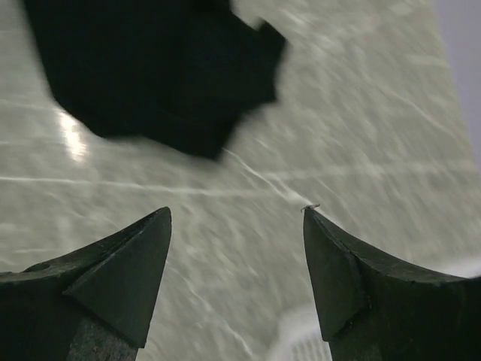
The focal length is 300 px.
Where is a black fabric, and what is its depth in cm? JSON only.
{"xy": [169, 71], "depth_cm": 25.6}
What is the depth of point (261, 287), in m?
0.356
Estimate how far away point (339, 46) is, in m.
0.380
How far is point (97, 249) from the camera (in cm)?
9.3
